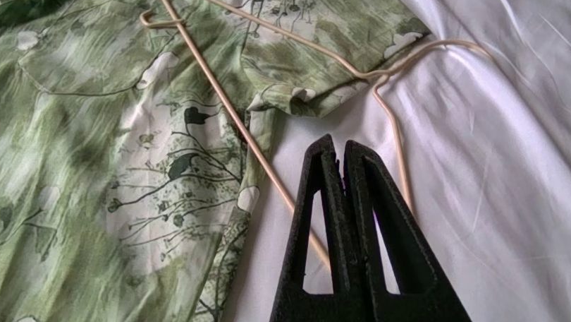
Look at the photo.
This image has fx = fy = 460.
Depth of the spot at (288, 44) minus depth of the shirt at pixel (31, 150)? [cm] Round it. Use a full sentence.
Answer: The depth of the spot at (288, 44) minus the depth of the shirt at pixel (31, 150) comes out to 6 cm.
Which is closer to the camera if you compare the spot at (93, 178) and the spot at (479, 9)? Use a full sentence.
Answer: Of the spot at (479, 9) and the spot at (93, 178), the one nearer the lens is the spot at (93, 178).
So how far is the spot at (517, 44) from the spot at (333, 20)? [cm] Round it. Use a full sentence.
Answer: The vector from the spot at (517, 44) to the spot at (333, 20) has a length of 17 cm.
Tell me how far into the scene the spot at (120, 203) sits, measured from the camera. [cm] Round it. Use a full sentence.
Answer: Seen from the camera, the spot at (120, 203) lies at a depth of 29 cm.
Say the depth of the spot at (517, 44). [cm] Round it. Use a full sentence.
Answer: From where the picture was taken, the spot at (517, 44) is about 40 cm away.
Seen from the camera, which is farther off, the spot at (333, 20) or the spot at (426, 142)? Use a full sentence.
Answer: In this photo, of the spot at (333, 20) and the spot at (426, 142), the more distant one is the spot at (333, 20).
